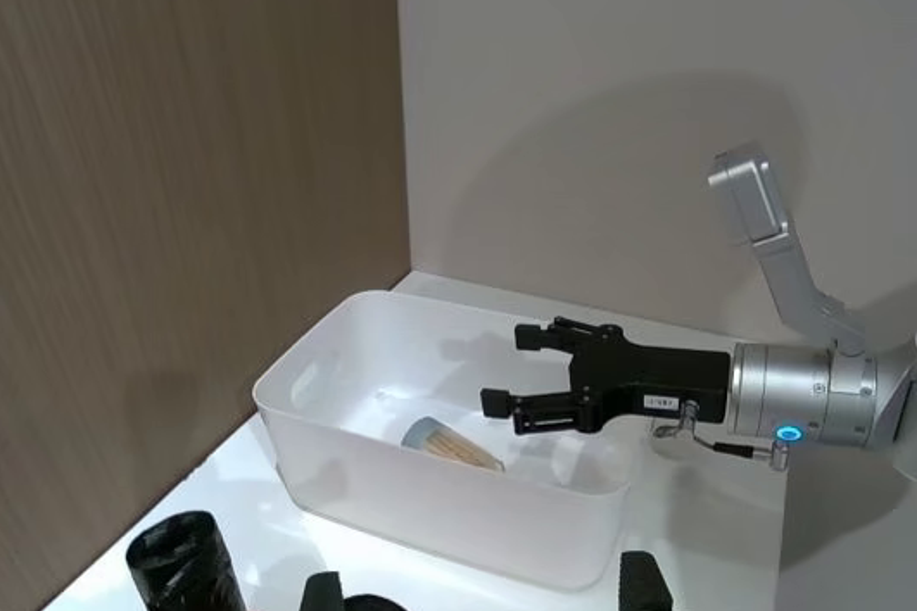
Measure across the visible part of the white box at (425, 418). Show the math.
Actual span ≈ 32.5 cm
Edges: (268, 370), (629, 482)
Apparent span = √((629 − 268)² + (482 − 370)²) = 378 px
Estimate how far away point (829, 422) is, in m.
0.38
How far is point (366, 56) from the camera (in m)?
0.73
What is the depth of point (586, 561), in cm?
48.3
